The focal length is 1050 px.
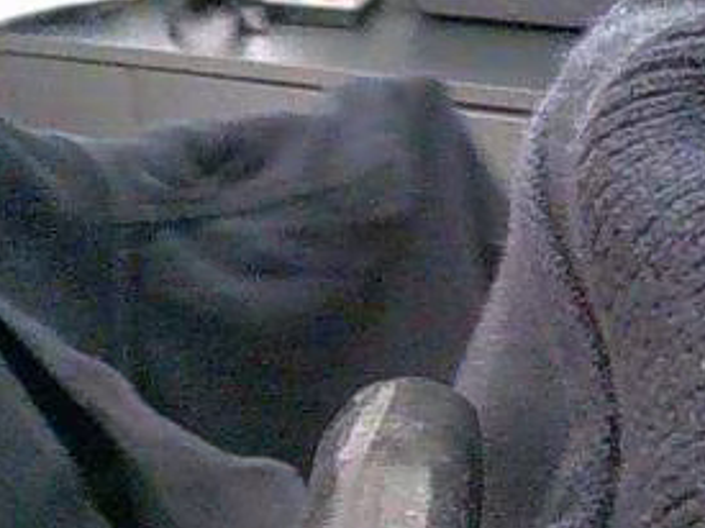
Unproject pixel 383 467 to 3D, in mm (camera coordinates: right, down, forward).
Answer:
(2, 14, 71)

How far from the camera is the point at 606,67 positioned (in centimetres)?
7.2

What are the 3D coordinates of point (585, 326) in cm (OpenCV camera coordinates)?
(1.6, 0.4, 7.1)

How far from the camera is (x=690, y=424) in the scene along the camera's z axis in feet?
0.194

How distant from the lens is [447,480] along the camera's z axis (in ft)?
0.231

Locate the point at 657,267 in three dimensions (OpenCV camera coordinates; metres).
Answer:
(0.019, 0.000, 0.064)

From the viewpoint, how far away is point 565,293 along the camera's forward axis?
0.073m

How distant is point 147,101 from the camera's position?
933 mm

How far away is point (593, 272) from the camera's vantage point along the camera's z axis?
6.9 centimetres

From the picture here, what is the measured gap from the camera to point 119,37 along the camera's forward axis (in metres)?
0.930

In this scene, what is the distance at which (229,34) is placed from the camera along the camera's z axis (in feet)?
3.049

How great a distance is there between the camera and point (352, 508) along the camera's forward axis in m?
0.068
